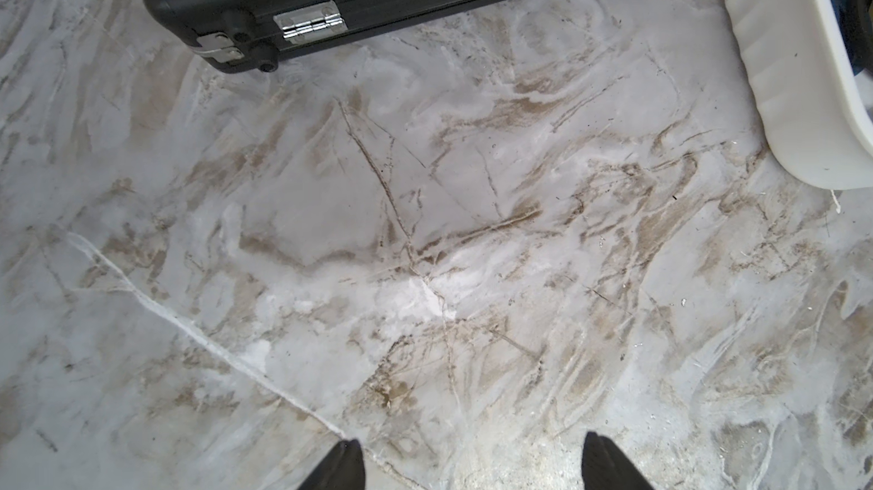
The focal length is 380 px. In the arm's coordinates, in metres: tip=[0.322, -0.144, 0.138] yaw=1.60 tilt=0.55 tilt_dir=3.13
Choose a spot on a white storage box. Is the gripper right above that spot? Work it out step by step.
White storage box: pixel (854, 132)
Spot straight below the gripper: (469, 352)
Gap right in the picture ~ 0.168 m
Gap up in the picture ~ 0.100 m
Picture right, in the arm's axes = (cos(yaw), sin(yaw)) = (cos(1.60), sin(1.60)) = (-0.029, 1.000)
Picture up, in the arm's axes = (-sin(yaw), cos(yaw)) = (-1.000, -0.029)
Move = gap right * picture right + gap up * picture up = 0.168 * (-0.029, 1.000) + 0.100 * (-1.000, -0.029) = (-0.105, 0.165) m
Target = tip + move = (0.322, -0.144) + (-0.105, 0.165) = (0.217, 0.021) m
Length of the move = sqrt((-0.105)**2 + 0.165**2) = 0.196 m
Lined up (within 0.02 m)? 0.196 >= 0.02, so no
